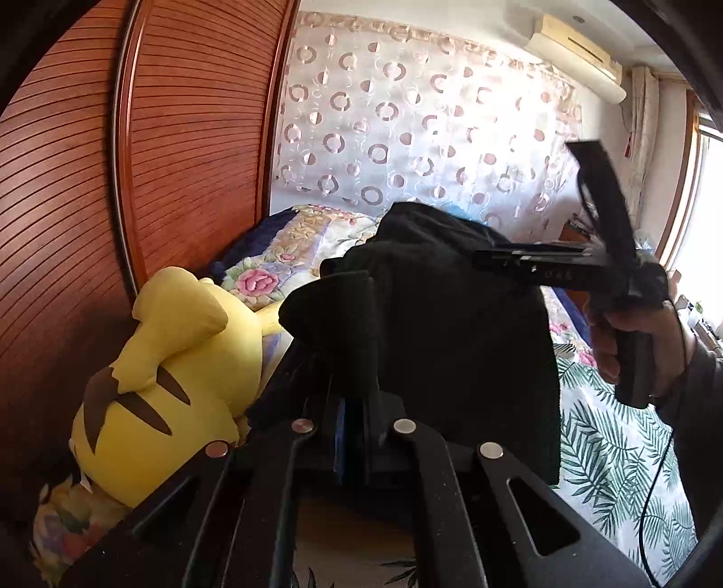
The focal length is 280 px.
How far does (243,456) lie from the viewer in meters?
0.067

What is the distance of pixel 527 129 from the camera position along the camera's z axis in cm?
132.6

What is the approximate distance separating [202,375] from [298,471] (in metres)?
0.326

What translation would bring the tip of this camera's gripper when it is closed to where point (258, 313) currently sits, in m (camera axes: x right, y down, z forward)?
(-0.179, -0.017, 0.365)

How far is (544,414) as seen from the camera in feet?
0.407

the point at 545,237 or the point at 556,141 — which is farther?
the point at 545,237

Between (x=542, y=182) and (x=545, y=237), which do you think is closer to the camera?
(x=542, y=182)

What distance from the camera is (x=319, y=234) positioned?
3.280ft

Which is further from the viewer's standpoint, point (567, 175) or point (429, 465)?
point (567, 175)

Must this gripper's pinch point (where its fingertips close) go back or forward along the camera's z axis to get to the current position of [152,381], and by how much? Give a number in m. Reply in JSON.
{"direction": "forward", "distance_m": 0.111}

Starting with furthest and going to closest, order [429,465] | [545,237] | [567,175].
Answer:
[545,237] > [567,175] > [429,465]

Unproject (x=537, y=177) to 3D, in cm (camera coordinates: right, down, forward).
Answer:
(127.0, -87.7, 148.8)

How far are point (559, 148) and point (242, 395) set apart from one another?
222.9 cm

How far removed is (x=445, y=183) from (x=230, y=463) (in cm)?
195.6

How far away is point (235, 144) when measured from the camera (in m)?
0.720

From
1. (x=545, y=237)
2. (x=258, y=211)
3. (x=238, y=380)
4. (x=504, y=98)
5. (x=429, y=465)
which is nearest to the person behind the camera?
(x=429, y=465)

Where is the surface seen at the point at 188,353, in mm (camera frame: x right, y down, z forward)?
(-220, 65, 317)

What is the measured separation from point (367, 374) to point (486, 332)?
0.335ft

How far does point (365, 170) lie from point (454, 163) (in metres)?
0.604

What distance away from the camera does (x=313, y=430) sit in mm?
77

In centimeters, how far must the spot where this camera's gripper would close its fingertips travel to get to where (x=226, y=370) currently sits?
29.9

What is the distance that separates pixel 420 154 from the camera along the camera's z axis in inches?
63.44

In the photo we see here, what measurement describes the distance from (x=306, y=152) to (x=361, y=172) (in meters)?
0.419

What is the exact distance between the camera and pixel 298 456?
0.068 metres

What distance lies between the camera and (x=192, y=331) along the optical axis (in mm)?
321

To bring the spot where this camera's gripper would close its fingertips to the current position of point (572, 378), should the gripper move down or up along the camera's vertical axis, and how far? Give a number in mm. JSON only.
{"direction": "down", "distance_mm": 60}

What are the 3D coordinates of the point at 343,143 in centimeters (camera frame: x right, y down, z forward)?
(-7.5, -107.2, 165.1)
